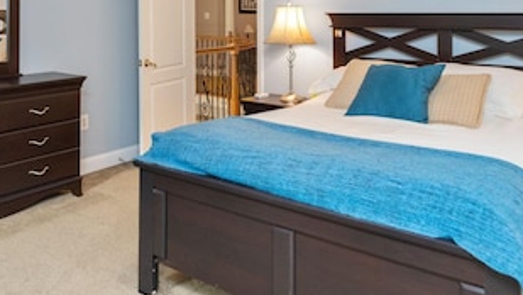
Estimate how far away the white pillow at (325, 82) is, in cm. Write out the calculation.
Opposite edges: (308, 94), (346, 67)
Actual size ≈ 34.4 cm
Size in pixels = √((346 − 308)² + (94 − 67)²) = 47 px
Focal length ≈ 570 px
Distance = focal length × actual size ÷ size in pixels = 570 × 34.4 ÷ 47 = 417.2 cm
